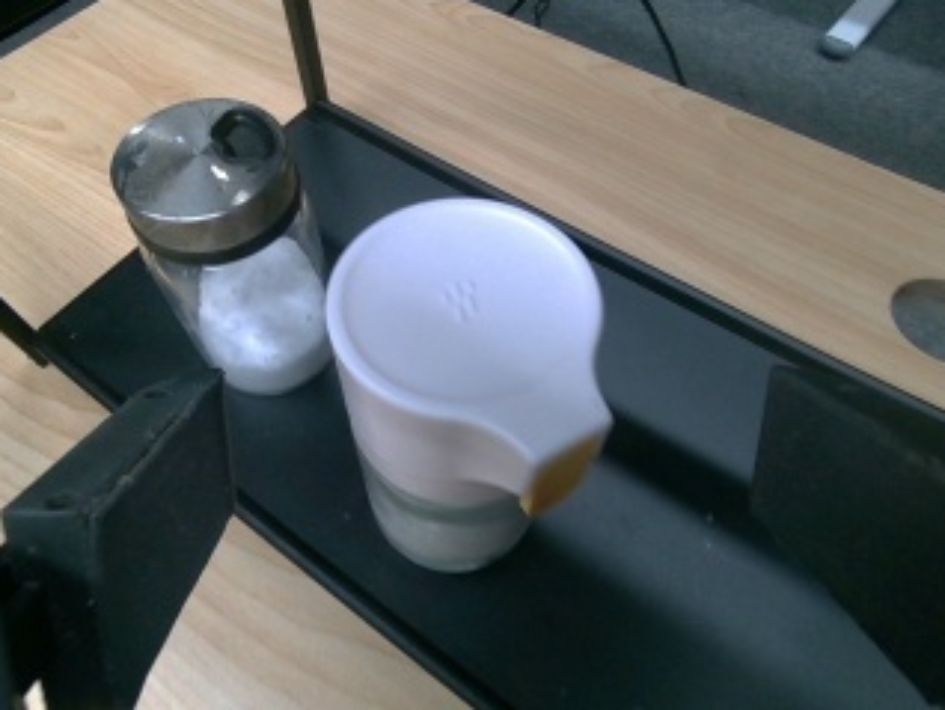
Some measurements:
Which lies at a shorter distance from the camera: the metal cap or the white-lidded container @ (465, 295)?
white-lidded container
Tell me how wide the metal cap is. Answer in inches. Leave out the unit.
2.0
